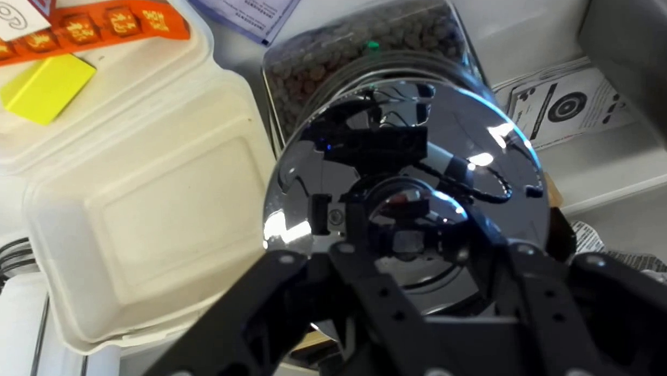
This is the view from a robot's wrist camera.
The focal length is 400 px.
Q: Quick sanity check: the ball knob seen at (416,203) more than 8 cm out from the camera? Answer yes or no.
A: yes
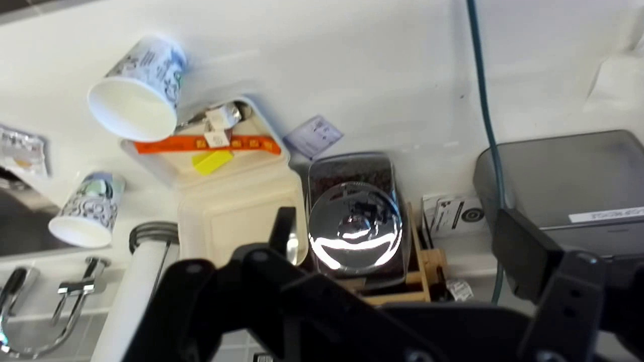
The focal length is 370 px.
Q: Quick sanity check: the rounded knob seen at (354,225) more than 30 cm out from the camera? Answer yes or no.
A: yes
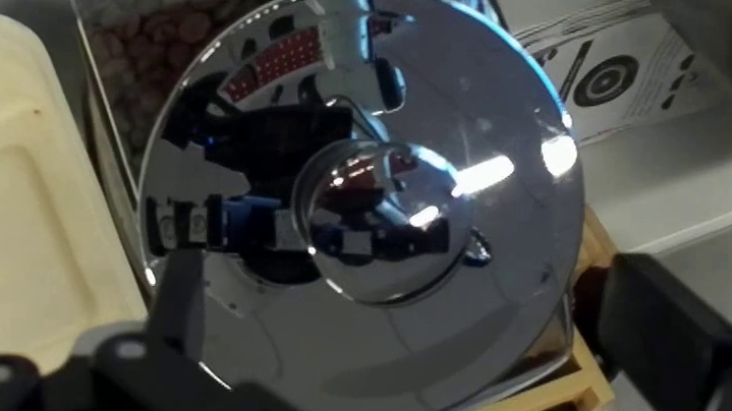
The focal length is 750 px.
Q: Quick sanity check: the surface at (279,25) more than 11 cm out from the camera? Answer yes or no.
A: yes
